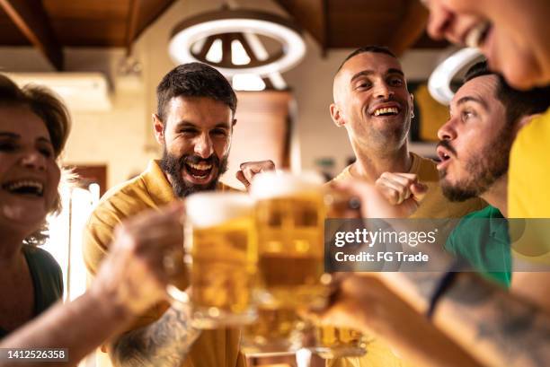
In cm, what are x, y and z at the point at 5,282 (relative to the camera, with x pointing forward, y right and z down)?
(90, -42, 16)

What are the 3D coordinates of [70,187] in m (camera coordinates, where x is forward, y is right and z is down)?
(1.06, -0.38, 0.01)

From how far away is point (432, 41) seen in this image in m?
3.27

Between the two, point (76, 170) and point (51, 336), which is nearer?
point (51, 336)

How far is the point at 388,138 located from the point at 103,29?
317cm

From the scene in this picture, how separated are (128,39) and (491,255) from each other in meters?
2.75

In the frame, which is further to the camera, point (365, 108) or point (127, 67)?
point (127, 67)

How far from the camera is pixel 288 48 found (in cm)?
207

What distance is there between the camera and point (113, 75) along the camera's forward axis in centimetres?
385

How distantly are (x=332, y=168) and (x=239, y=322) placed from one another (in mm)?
1220

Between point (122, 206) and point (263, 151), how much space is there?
37 centimetres

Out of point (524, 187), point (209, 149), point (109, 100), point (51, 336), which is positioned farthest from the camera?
point (109, 100)

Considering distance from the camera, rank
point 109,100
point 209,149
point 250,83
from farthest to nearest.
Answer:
point 109,100
point 250,83
point 209,149

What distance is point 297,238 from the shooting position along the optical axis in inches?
25.0

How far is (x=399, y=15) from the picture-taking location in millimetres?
3811

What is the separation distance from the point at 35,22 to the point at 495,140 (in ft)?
11.2

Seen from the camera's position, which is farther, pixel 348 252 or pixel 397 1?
pixel 397 1

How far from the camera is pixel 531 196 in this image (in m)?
0.77

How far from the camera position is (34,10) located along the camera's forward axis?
3.70 metres

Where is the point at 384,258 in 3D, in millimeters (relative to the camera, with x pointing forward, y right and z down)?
(988, 190, 131)

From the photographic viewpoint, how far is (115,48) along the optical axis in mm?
3855

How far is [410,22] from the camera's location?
3.58 metres

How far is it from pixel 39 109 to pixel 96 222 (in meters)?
0.23
